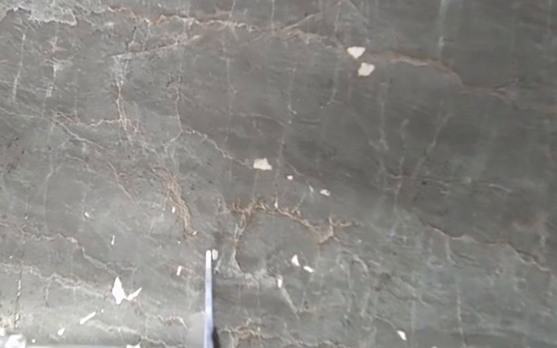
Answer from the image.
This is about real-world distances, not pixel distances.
the point at (x=451, y=316) to the point at (x=24, y=213) dist: 0.17 m
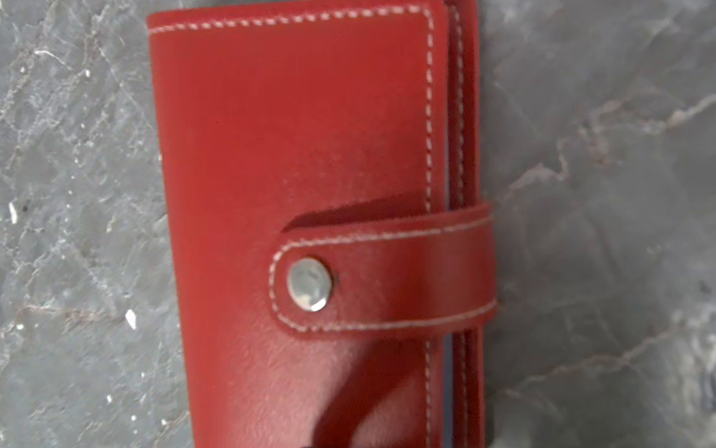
the point at (x=559, y=43) to the point at (x=97, y=393) dist: 0.18 m
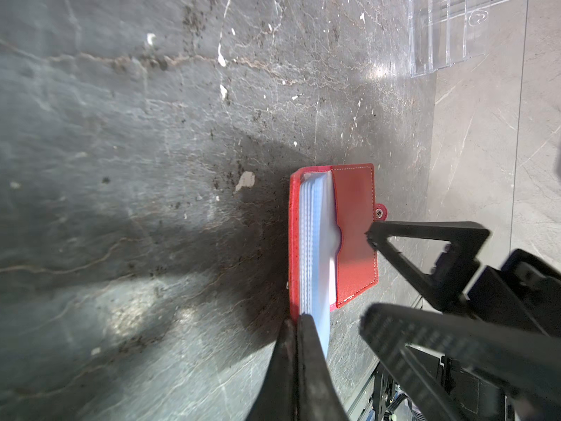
the point at (x=43, y=234) to the point at (x=32, y=74) dist: 0.04 m
